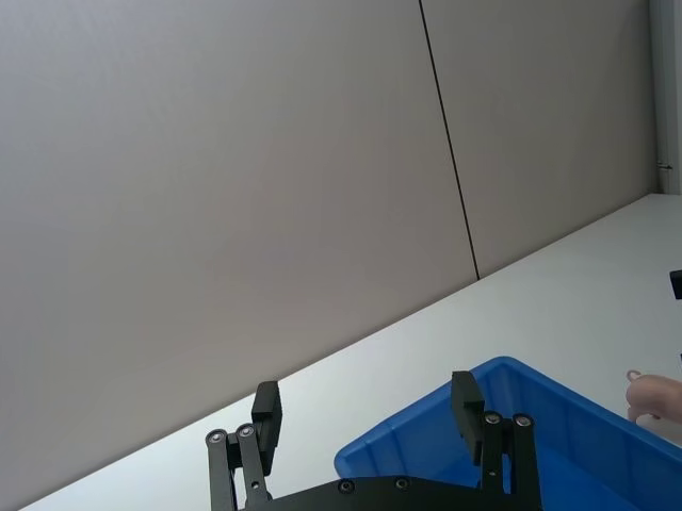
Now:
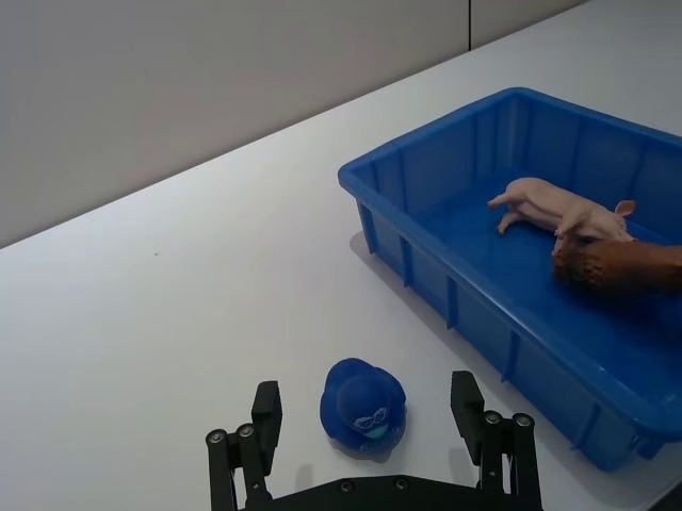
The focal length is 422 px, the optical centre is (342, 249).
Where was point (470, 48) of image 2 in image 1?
[478, 277]
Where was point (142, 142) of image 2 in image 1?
[176, 389]
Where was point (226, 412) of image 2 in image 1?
out of view
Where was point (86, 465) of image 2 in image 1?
out of view
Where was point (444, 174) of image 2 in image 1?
[444, 445]
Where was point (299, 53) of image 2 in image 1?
[320, 301]
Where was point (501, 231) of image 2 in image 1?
out of view
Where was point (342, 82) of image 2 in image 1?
[360, 319]
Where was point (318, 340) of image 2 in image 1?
out of view
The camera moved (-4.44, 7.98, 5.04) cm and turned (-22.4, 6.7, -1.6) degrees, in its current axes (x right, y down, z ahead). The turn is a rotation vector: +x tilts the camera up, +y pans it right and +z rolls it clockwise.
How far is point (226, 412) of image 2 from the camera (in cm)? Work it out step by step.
In image 1: out of view, so can't triangulate
Depth by eye ≈ 25.3 cm
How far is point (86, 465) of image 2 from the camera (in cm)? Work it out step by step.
In image 1: out of view, so can't triangulate
Depth by eye ≈ 24.1 cm
